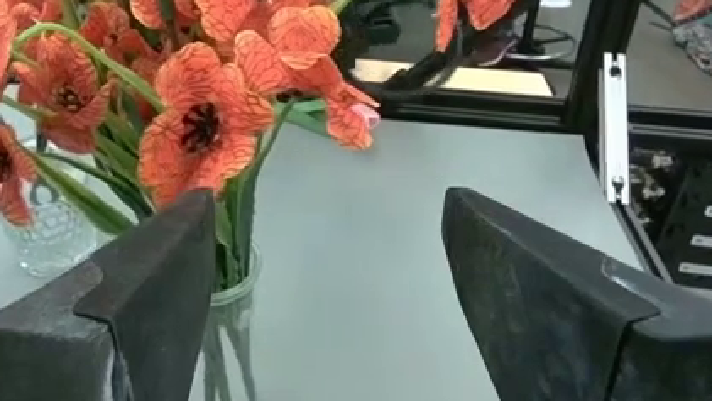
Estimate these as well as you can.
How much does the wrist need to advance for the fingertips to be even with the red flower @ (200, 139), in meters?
0.021
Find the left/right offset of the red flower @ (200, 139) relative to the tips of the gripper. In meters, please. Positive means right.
-0.028
